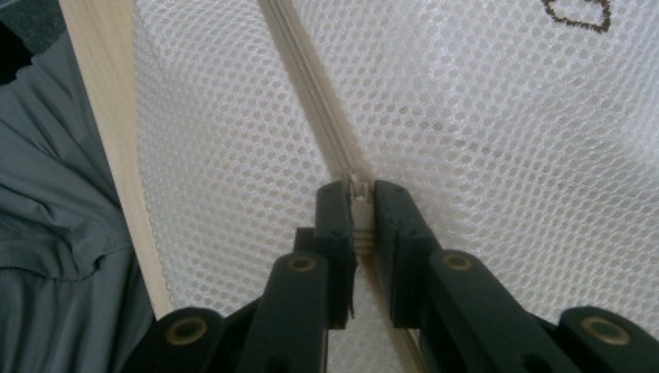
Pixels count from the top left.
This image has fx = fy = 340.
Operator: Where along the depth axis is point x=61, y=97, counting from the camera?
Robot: The camera is 231 mm from point x=61, y=97.
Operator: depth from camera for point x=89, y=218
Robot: Point x=89, y=218 sits about 213 mm away.
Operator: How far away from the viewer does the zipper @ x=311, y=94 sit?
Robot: The zipper @ x=311, y=94 sits about 127 mm away.
